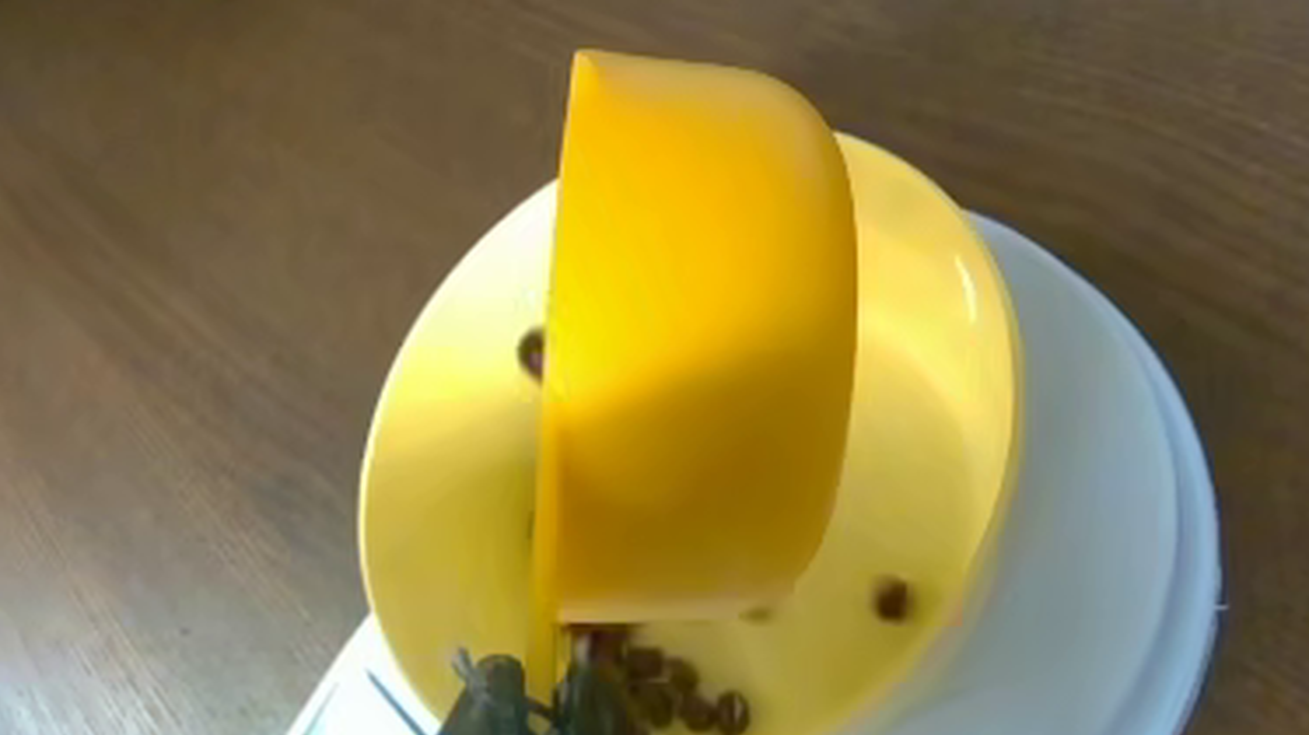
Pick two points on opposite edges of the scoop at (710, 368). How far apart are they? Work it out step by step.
True size ≈ 2.8 cm
Edges: (547, 358), (851, 377)
Size in the image = sqrt((851 - 547)^2 + (377 - 358)^2) = 305 px
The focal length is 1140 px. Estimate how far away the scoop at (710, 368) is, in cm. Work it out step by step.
Distance = focal length * true size / size in the image = 1140 * 2.8 / 305 = 10.5 cm
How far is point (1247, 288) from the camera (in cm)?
23.8
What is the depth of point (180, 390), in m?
0.39
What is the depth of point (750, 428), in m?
0.10
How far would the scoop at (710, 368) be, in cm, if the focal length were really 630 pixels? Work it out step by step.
Distance = focal length * true size / size in the image = 630 * 2.8 / 305 = 5.8 cm
